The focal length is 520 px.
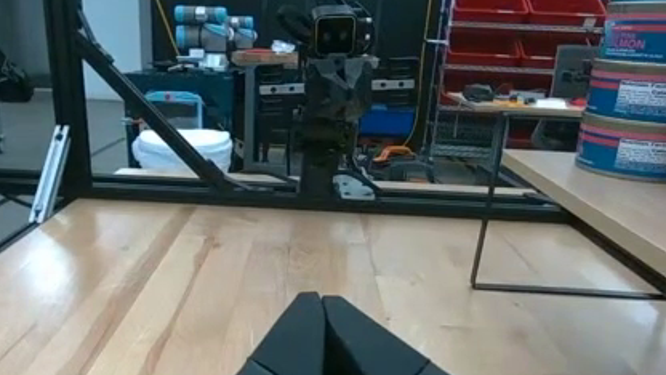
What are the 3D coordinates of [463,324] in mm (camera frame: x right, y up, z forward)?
(118, -126, 480)

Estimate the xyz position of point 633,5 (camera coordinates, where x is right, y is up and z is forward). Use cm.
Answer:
(21.6, 13.1, 41.2)

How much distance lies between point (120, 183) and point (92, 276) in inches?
12.61

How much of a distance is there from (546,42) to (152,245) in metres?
3.99

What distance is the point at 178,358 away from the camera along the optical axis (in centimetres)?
38.7

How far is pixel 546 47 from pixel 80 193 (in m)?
3.92

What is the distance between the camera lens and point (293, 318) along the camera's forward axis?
0.09 meters

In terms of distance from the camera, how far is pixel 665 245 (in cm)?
28.5

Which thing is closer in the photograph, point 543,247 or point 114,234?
point 114,234

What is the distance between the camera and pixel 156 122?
0.73m

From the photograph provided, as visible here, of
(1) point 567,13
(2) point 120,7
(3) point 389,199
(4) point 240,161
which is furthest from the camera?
(2) point 120,7

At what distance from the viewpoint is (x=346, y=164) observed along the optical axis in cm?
80.7

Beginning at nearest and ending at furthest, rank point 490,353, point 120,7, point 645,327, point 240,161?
point 490,353 → point 645,327 → point 240,161 → point 120,7

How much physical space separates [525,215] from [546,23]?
3.62 metres

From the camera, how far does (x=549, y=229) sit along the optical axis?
2.491 ft

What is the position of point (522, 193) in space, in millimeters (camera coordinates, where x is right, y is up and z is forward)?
(304, -11, 878)

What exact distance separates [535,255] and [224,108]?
8.045 feet

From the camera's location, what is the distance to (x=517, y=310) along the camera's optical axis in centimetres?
51.8

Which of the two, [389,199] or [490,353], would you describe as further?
[389,199]

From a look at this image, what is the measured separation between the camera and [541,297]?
0.55 metres

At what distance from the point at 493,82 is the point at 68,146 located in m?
3.69

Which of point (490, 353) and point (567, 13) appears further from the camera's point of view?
point (567, 13)

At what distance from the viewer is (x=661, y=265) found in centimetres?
27.7
